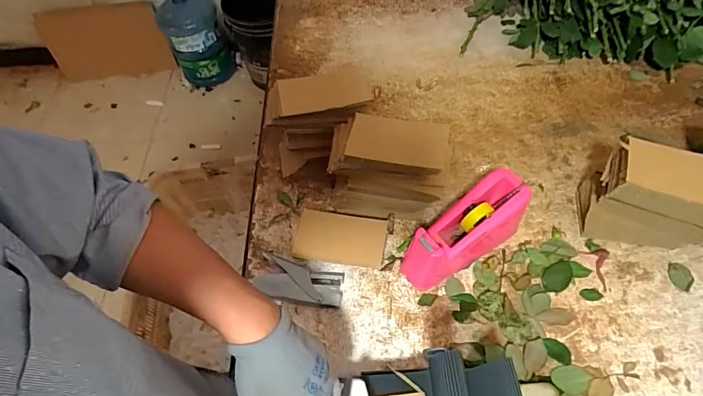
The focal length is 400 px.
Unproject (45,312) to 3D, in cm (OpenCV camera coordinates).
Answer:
(-16.7, 6.2, 21.9)

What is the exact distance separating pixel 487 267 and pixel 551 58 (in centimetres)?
50.9

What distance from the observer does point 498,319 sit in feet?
1.925

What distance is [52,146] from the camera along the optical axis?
342 millimetres

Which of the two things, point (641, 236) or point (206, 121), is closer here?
point (641, 236)

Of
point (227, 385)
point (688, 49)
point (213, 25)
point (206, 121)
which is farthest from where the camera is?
point (206, 121)

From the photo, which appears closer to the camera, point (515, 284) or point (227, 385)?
point (227, 385)

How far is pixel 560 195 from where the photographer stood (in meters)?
0.685

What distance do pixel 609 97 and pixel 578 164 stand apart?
0.613 ft

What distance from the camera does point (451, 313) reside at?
1.958 feet

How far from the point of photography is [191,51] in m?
1.722

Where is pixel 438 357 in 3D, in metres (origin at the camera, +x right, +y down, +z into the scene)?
(0.091, 0.167, 0.418)

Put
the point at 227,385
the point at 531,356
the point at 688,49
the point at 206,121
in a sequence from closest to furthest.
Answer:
the point at 227,385 < the point at 531,356 < the point at 688,49 < the point at 206,121

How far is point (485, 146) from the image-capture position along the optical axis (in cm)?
74.9

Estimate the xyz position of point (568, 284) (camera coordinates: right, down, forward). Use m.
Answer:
(0.328, 0.131, 0.607)

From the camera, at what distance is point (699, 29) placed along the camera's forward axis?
0.764 m

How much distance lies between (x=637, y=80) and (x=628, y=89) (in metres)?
0.032

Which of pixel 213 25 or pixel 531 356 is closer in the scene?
pixel 531 356

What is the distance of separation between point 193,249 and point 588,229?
0.578m

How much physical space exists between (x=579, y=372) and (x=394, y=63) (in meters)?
0.656

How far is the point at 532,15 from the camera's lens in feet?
2.985

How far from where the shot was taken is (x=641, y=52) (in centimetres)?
80.5

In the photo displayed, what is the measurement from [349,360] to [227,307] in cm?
27.6
